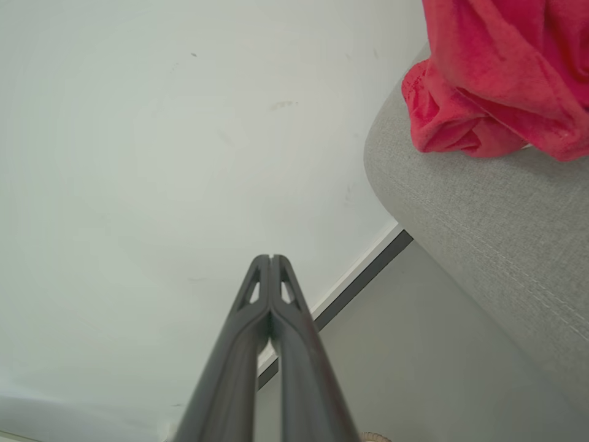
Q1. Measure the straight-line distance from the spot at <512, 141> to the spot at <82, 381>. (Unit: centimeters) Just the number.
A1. 108.9

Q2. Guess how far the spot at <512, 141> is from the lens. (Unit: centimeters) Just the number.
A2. 20.8

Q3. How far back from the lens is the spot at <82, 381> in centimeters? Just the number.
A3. 77.8

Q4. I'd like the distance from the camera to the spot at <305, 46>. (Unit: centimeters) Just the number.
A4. 52.1

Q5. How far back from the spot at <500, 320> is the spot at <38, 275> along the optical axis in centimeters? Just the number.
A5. 38.1

